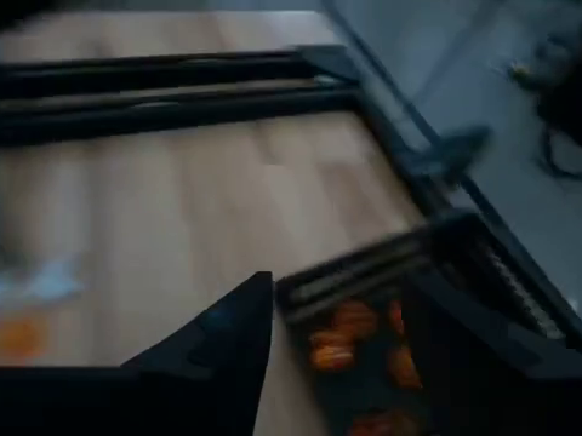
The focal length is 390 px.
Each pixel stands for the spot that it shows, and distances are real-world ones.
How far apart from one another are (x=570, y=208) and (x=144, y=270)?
6.026ft

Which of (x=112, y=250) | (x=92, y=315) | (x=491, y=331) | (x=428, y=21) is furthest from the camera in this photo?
(x=428, y=21)

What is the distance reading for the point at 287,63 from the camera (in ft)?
1.203

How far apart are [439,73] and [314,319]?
212.4 centimetres

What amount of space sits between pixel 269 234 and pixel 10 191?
17.5 cm

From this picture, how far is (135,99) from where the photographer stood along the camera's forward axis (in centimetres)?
30.7

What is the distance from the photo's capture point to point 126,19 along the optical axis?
38.4 cm

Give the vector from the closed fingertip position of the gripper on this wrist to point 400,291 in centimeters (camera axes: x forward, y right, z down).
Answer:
(15.5, 6.1, 3.1)

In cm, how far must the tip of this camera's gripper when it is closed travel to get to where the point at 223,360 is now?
5.3

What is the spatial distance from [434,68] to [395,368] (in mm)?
2155

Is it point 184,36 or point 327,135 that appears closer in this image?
point 327,135

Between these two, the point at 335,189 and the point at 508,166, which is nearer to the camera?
the point at 335,189

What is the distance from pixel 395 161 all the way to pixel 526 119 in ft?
6.504

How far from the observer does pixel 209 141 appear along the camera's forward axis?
0.320m

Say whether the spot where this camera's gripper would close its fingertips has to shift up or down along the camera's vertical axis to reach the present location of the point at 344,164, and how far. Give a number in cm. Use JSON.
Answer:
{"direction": "up", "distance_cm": 6.4}

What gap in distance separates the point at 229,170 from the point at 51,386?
0.277 meters

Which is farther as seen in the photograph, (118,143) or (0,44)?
(0,44)

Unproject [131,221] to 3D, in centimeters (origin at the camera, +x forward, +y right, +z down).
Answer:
(26.5, -10.7, 0.2)

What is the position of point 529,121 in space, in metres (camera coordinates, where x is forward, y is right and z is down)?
(1.916, 1.189, -0.481)

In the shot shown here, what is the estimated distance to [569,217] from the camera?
1552 millimetres

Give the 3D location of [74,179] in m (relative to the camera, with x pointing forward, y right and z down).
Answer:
(0.277, -0.152, -0.027)

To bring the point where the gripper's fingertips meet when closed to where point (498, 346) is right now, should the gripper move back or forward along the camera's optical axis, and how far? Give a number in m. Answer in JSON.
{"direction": "back", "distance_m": 0.046}

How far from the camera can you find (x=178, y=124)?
1.053 ft

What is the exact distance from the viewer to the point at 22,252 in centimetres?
23.9

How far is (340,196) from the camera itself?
0.308m

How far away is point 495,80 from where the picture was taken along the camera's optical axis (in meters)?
2.094

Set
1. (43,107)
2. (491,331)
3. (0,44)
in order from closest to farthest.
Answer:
(491,331) → (43,107) → (0,44)
